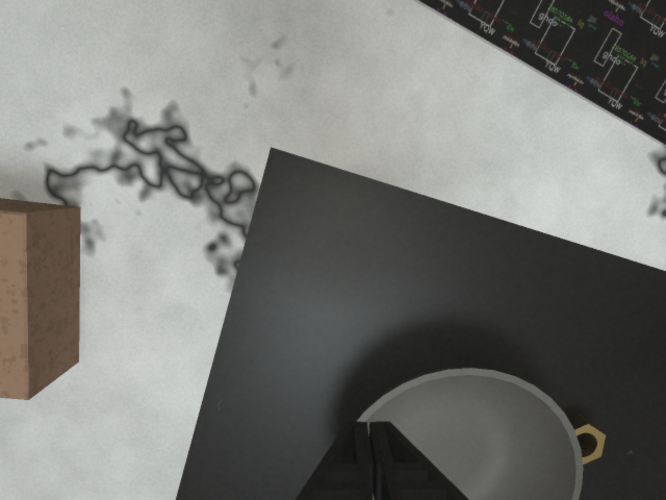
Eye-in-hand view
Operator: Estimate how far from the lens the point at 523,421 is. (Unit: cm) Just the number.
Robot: 17.6
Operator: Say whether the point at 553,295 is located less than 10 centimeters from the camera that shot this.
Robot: No.
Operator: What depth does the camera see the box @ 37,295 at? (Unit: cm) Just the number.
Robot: 14.1
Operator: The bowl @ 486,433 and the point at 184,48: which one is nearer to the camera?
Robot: point at 184,48
